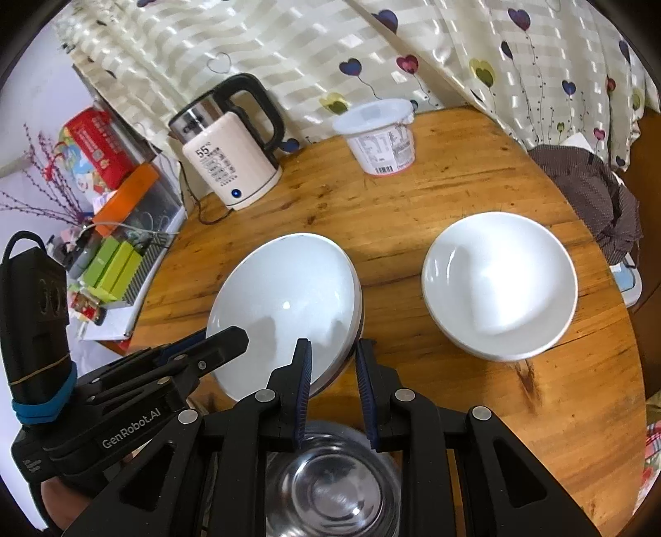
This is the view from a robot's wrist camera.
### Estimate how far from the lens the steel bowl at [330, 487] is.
6.0 in

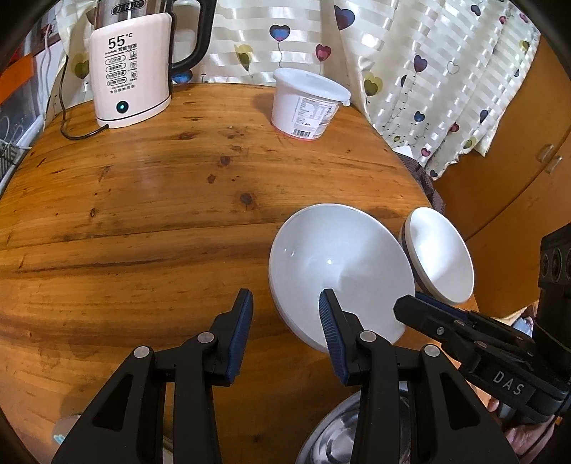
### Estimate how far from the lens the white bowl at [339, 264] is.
6.7 in

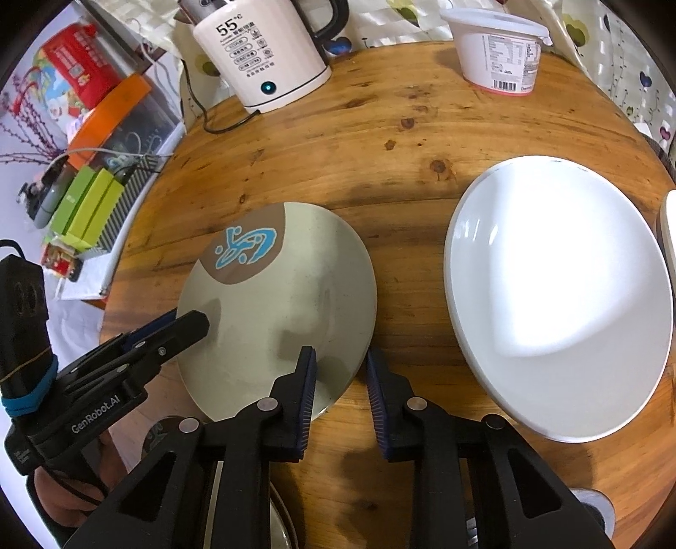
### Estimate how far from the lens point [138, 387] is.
3.5 in

